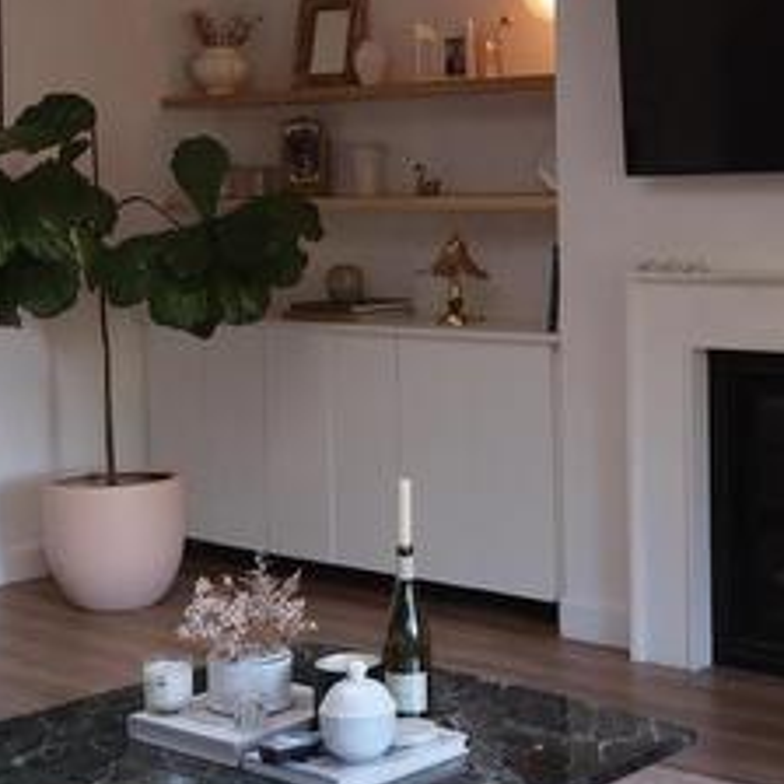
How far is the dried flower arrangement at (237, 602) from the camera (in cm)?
311.3
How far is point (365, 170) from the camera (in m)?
6.164
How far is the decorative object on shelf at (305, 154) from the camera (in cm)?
634.8
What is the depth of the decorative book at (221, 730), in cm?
298.8
